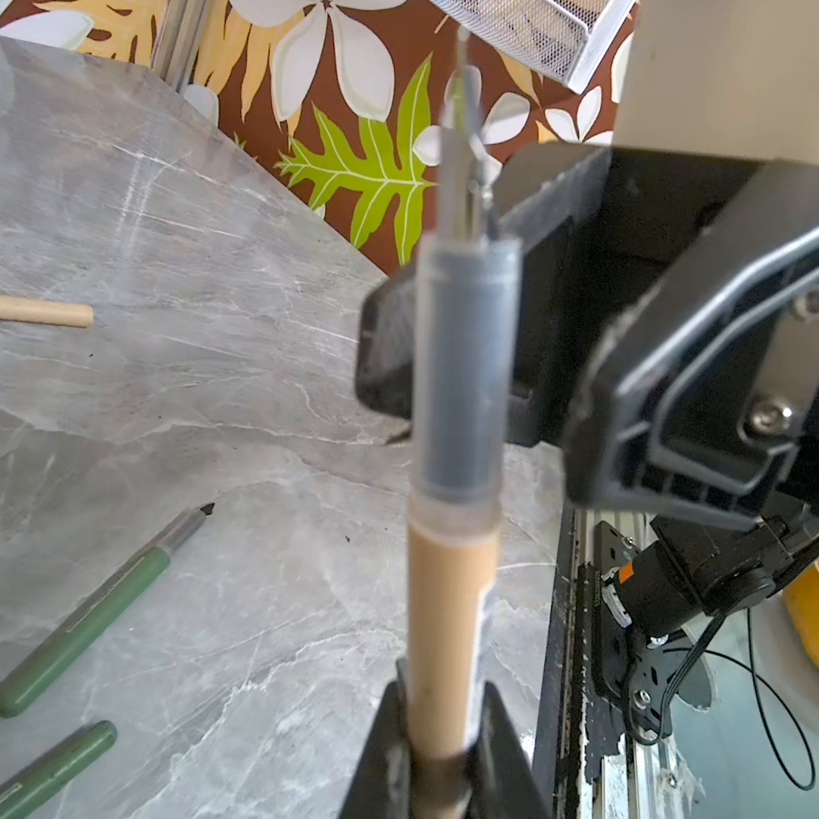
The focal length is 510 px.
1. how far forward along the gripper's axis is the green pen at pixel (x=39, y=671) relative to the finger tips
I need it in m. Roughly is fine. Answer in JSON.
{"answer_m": 0.08}
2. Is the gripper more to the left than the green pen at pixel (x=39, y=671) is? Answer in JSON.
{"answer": false}
